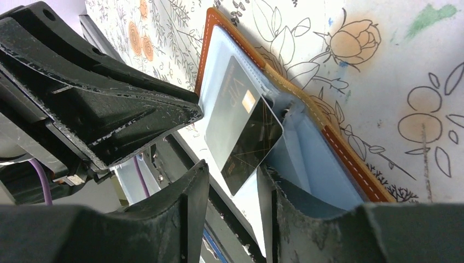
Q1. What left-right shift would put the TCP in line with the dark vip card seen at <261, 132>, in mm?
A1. right 15 millimeters

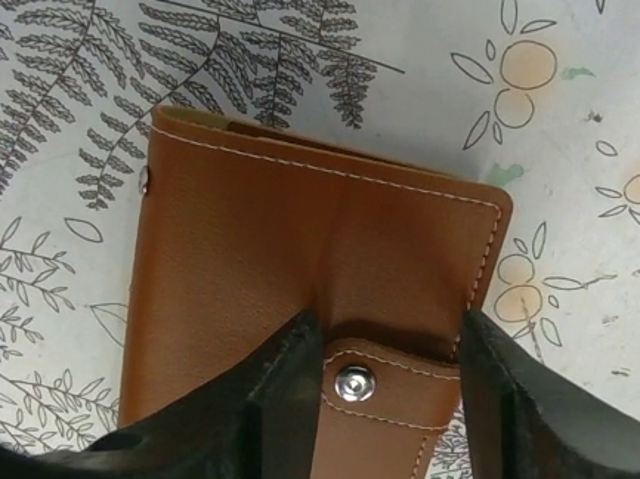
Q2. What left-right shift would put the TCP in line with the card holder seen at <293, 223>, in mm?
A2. left 20 millimeters

